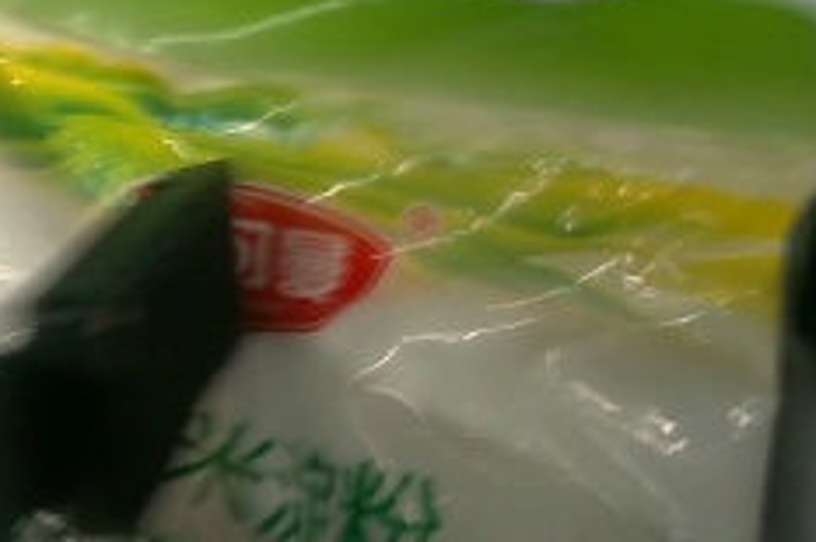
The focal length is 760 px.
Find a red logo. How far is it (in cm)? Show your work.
Location: (313, 260)
Endpoints: (239, 258), (386, 258)
Size in pixels = 386 − 239 = 147 px
Physical size ≈ 1.7 cm
Depth = focal length × physical size / size in pixels = 760 × 1.7 / 147 = 8.8 cm
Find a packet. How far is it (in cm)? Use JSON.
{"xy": [534, 169], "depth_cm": 8.5}
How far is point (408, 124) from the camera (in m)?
0.090
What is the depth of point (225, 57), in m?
0.097
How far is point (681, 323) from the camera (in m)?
0.077
